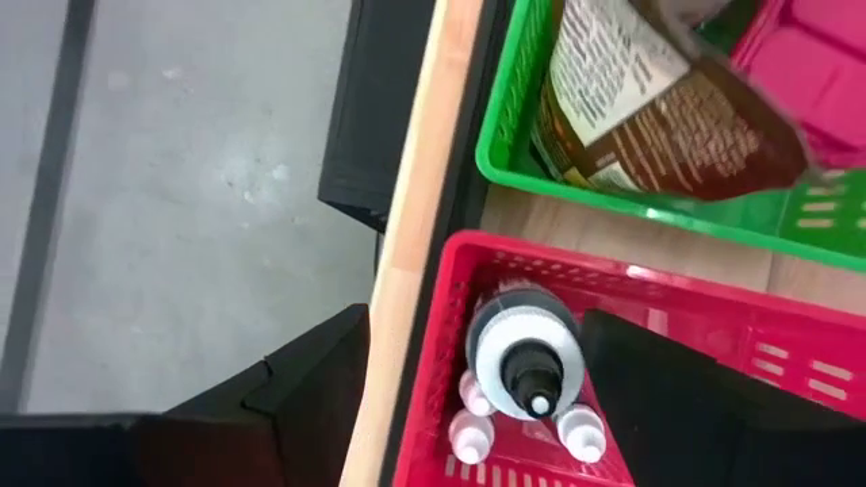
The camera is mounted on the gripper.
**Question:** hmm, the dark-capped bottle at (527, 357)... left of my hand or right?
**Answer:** That's right.

